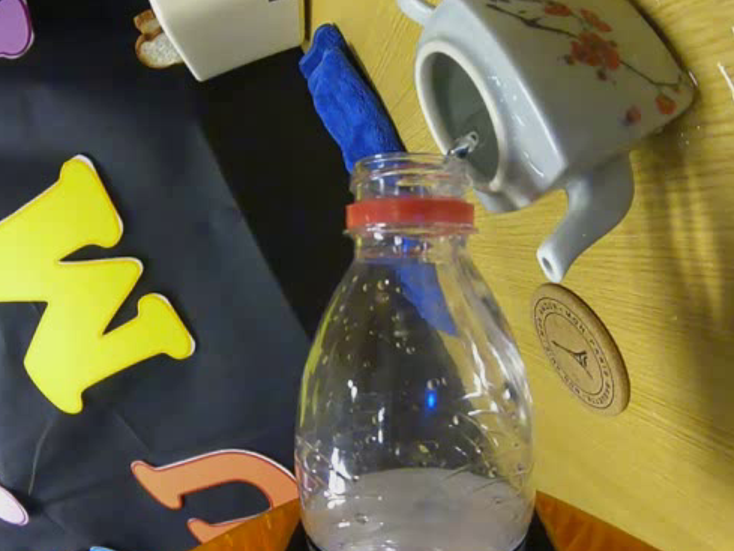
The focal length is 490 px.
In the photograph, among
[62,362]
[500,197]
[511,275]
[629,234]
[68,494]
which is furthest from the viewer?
[68,494]

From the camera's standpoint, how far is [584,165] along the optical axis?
10.1cm

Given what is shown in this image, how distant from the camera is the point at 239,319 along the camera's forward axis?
613 mm

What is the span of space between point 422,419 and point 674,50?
13.6cm

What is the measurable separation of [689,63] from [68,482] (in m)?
0.976

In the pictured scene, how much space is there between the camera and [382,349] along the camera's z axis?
0.300 feet

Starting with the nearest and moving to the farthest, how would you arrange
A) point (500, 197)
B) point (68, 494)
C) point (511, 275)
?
point (500, 197), point (511, 275), point (68, 494)

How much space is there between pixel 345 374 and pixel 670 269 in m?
0.143

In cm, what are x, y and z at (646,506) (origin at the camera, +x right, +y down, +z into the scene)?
(19.9, 19.0, 26.6)

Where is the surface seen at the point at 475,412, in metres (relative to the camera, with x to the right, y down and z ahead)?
(0.021, 0.030, 0.089)

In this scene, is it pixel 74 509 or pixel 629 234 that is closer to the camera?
pixel 629 234

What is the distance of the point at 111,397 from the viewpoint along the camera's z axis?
62.8cm

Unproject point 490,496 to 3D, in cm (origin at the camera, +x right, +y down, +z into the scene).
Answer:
(2.4, 5.2, 8.7)

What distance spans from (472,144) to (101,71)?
0.617 meters

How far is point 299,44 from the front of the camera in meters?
0.524

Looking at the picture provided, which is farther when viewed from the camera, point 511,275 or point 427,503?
point 511,275

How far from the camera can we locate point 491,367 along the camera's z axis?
3.65 inches

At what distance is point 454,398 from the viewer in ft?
0.290

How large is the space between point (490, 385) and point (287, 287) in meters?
0.534

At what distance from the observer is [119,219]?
57.0cm

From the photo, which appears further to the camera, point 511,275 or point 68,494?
point 68,494

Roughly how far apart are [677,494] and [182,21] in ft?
1.881

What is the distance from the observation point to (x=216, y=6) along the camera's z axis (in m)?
0.364
